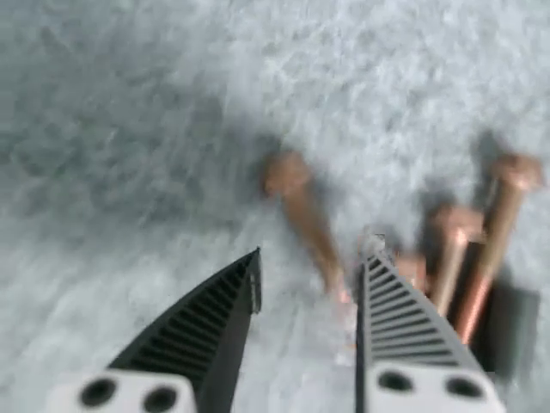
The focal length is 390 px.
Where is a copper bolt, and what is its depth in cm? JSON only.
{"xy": [300, 216], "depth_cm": 12.9}
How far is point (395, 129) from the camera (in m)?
0.142
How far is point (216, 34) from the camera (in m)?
0.131
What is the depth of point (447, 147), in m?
0.145
